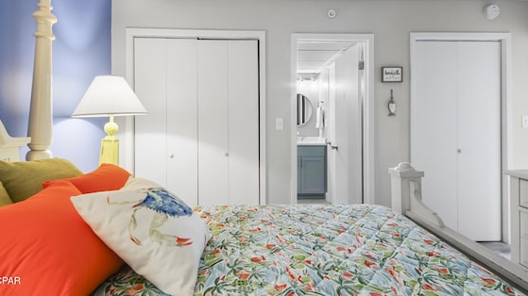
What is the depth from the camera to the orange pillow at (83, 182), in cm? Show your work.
Edge pixels: (42, 185), (131, 174)
Physical span across the view ≈ 38.3 cm
Apparent span = √((131 - 42)² + (185 - 174)²) = 90 px
Focal length ≈ 320 px
Distance from the camera = focal length · physical span / apparent span = 320 · 38.3 / 90 = 136.2 cm
